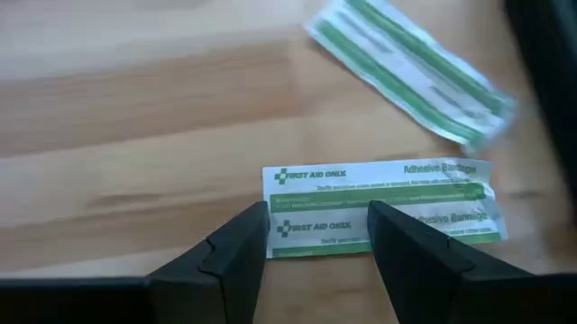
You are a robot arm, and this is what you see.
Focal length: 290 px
In this image, the bandage packet at (x=352, y=196) sits on the gripper's right.
Along where the gripper points, the separation between its tips and the bandage packet at (x=352, y=196) is 1 centimeter.
